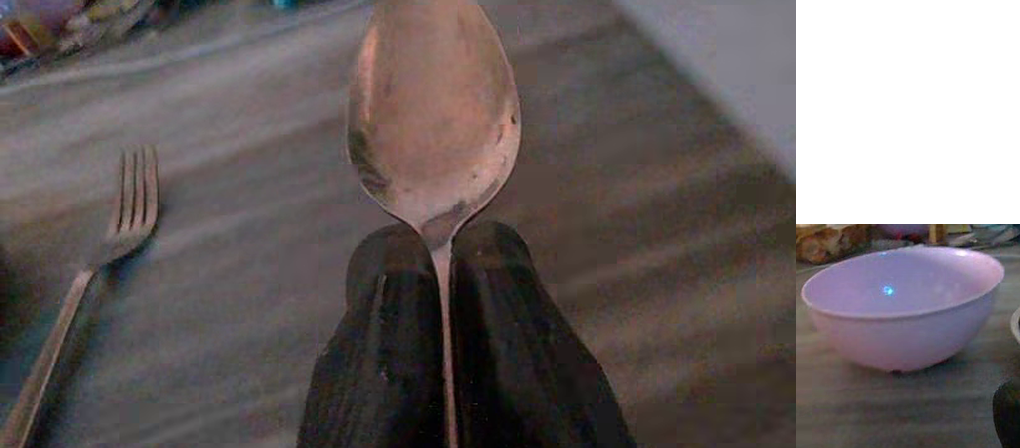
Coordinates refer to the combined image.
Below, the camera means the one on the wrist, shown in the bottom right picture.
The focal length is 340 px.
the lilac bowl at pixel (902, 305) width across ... 11.6 centimetres
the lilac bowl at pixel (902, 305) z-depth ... 30.1 centimetres
